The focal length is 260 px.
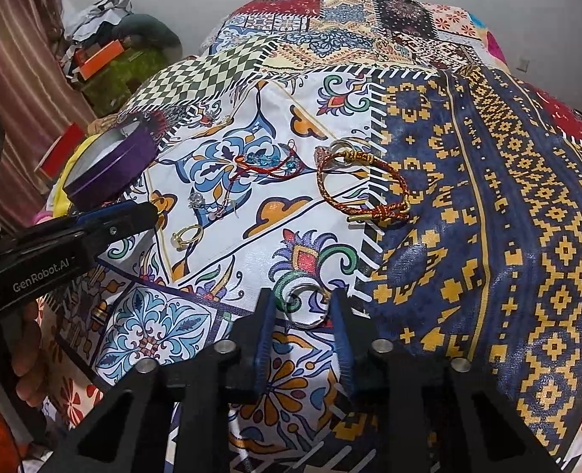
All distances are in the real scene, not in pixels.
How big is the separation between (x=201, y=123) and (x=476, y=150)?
0.805ft

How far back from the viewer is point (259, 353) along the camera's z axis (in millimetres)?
76

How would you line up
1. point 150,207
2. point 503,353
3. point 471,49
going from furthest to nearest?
1. point 471,49
2. point 150,207
3. point 503,353

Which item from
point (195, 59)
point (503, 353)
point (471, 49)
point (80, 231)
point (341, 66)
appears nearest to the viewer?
point (503, 353)

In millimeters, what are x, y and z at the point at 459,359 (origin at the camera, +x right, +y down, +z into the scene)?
(53, 39, 63)

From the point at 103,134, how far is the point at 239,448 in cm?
32.1

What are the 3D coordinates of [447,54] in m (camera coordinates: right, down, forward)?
(0.334, -0.391, 0.383)

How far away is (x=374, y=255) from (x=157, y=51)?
6.125 feet

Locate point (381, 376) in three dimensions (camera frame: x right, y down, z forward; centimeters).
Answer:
(2.6, 4.2, 6.6)

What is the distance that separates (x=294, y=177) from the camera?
0.168 m

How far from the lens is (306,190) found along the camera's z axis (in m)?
0.158

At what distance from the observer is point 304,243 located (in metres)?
0.138

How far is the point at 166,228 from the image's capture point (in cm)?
16.5

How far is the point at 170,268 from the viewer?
14.6cm

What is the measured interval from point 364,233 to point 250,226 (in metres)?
0.065

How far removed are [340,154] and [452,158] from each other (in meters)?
0.079

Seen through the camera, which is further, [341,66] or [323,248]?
[341,66]

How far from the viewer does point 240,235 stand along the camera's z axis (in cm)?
14.8

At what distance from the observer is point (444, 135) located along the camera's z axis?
163 millimetres

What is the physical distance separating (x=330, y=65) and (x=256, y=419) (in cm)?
25.7

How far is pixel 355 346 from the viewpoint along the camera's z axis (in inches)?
3.10

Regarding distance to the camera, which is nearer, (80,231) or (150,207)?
(80,231)

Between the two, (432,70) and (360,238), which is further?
(432,70)
